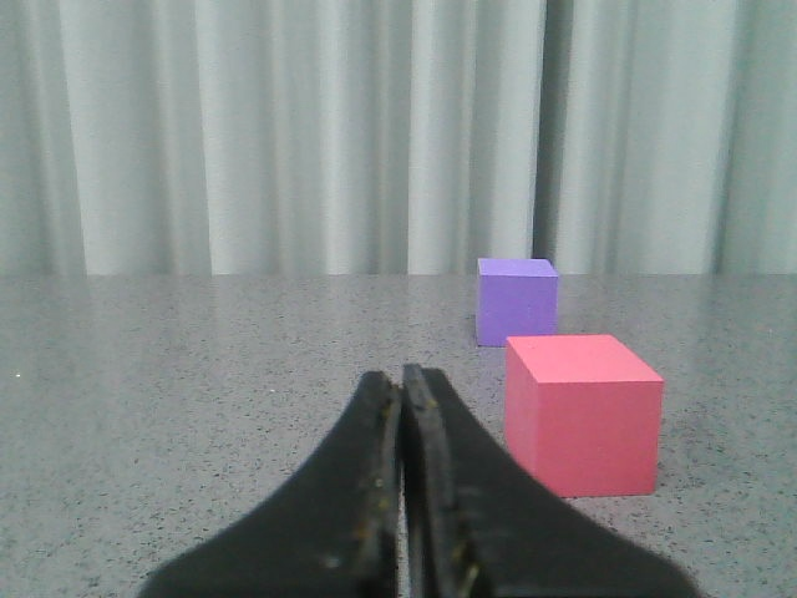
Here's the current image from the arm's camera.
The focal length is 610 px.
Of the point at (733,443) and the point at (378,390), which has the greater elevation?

The point at (378,390).

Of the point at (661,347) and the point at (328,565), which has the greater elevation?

The point at (328,565).

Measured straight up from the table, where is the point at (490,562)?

140 millimetres.

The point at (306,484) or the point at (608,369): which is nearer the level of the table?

The point at (608,369).

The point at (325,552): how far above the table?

140 millimetres.

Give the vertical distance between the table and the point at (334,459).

136 millimetres.

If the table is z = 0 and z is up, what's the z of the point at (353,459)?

137 millimetres.

